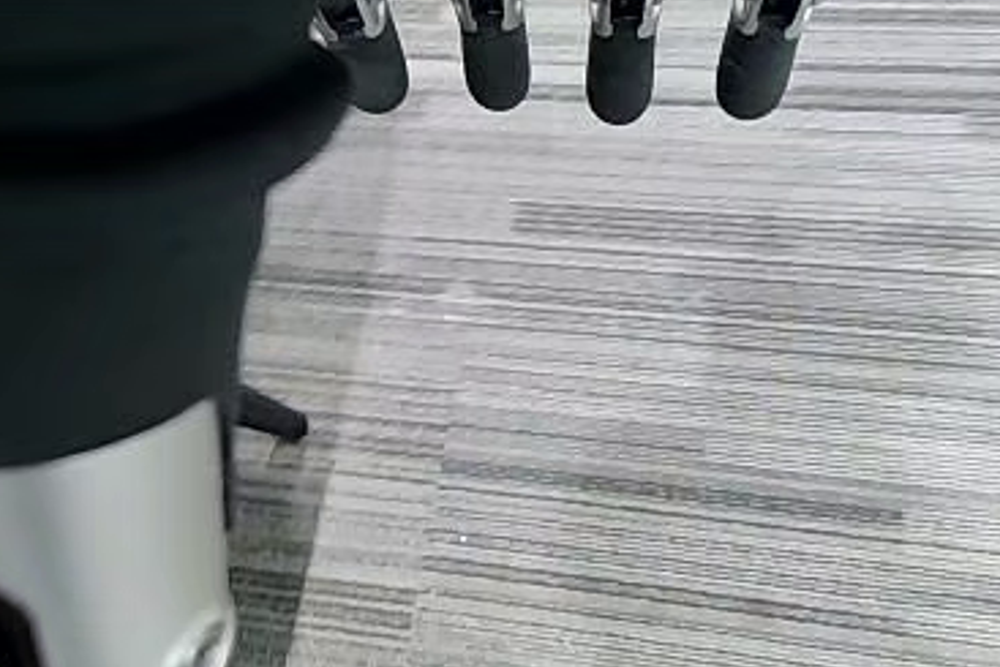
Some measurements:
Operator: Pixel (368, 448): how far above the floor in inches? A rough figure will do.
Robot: 0 inches
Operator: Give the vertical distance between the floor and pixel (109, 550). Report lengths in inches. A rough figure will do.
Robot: 22 inches
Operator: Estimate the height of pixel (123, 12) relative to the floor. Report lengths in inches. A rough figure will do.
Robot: 23 inches
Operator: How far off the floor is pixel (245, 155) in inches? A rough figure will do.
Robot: 22 inches
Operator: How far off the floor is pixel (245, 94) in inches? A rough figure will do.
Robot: 22 inches
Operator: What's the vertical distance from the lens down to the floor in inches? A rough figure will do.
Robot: 24 inches
